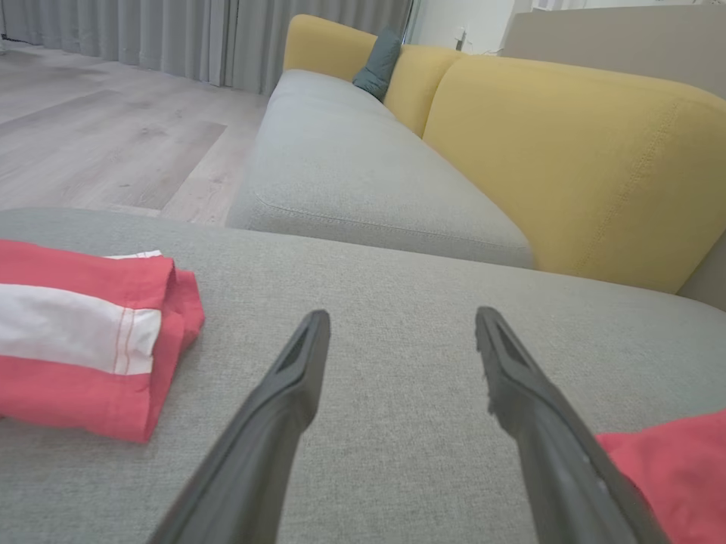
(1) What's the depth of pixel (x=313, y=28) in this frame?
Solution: 252.0 cm
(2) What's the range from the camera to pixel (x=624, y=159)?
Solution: 59.2 cm
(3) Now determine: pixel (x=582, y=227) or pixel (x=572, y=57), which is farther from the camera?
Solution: Pixel (x=572, y=57)
